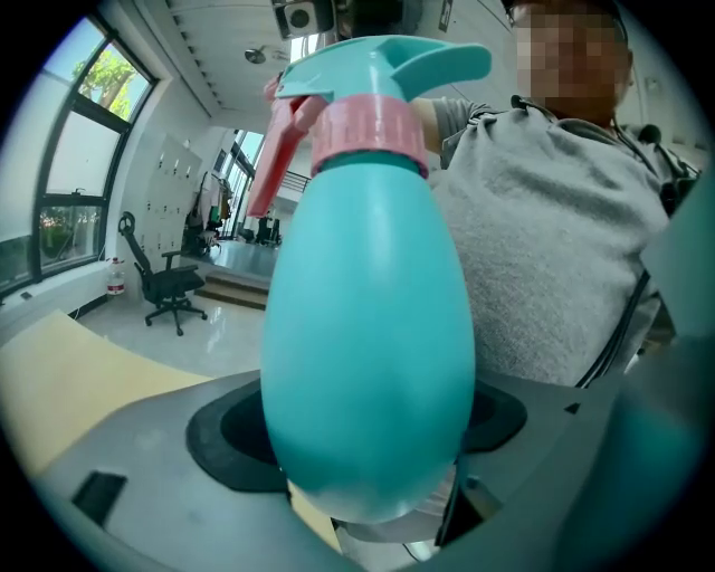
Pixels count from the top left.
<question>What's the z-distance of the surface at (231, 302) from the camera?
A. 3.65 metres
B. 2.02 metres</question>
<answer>B.</answer>
